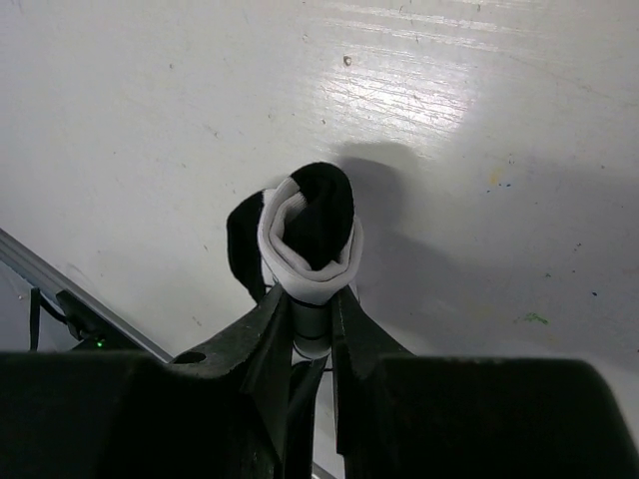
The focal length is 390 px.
Can you tell me the distance from the gripper's fingers to the sock?
Answer:
~0.030 meters
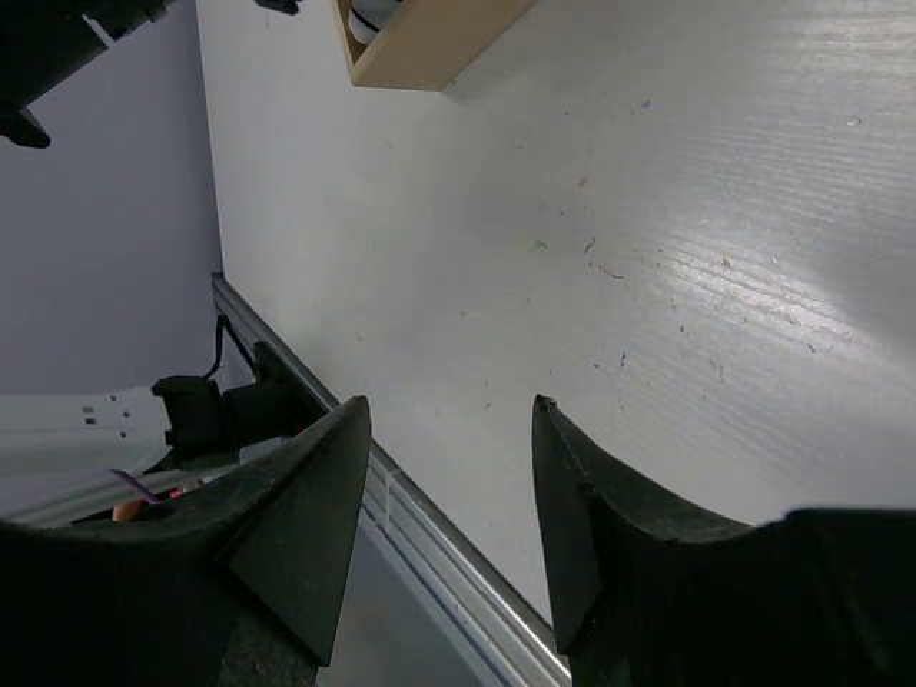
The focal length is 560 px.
Can you tell me the distance from the gripper's fingers to the partitioned wooden box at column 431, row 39?
Answer:
~0.194 meters
